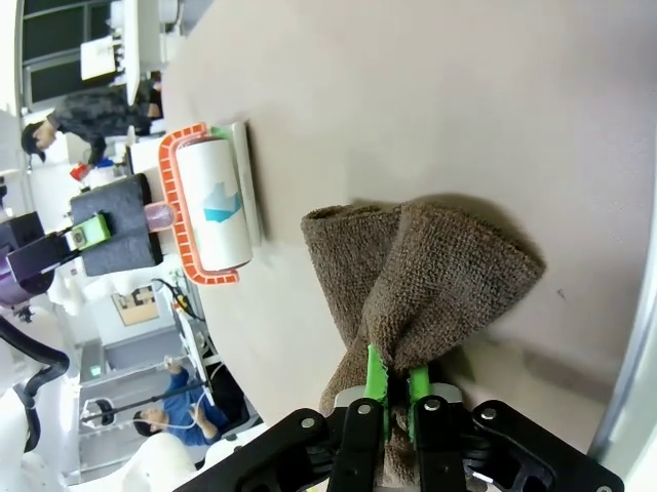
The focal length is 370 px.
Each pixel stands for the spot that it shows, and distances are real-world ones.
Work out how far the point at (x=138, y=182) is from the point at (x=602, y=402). 320 millimeters
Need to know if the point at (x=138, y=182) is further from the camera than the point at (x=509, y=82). yes
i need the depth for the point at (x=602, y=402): 90 millimeters
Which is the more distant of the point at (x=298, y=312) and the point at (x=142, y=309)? the point at (x=142, y=309)
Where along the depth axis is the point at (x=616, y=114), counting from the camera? 70 millimeters
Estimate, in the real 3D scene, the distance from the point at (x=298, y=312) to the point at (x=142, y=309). 2825 millimeters
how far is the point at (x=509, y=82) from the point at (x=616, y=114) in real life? 36 millimeters
